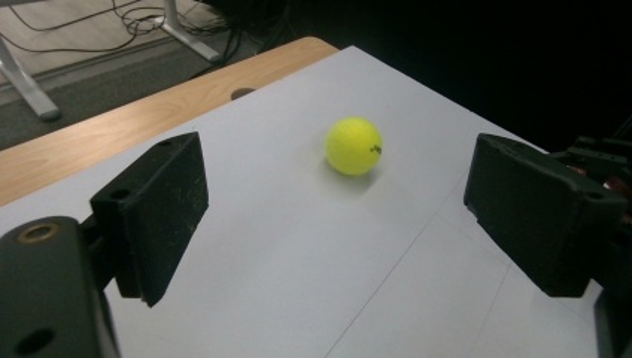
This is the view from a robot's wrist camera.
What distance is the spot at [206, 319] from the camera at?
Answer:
0.258 meters.
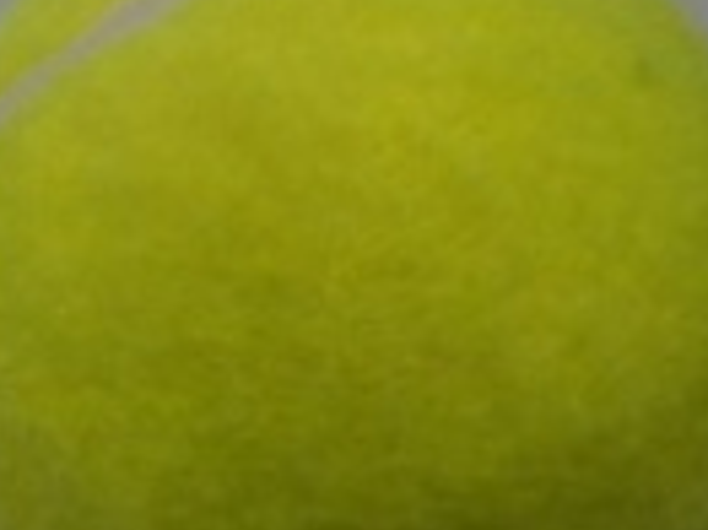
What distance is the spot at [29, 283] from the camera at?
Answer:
0.067 meters.
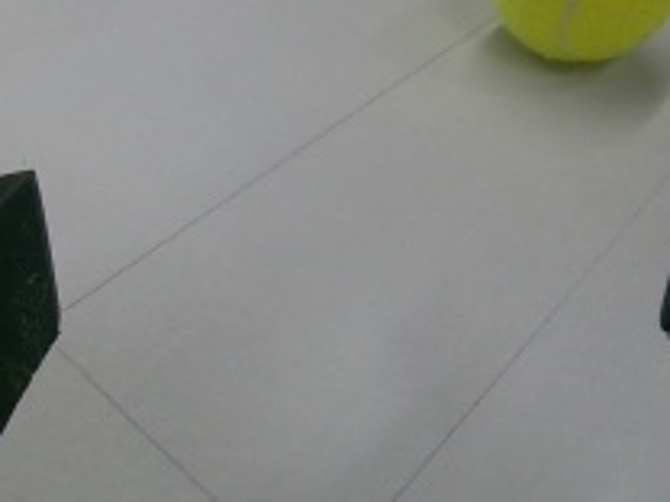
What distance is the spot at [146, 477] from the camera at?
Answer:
0.140 meters.
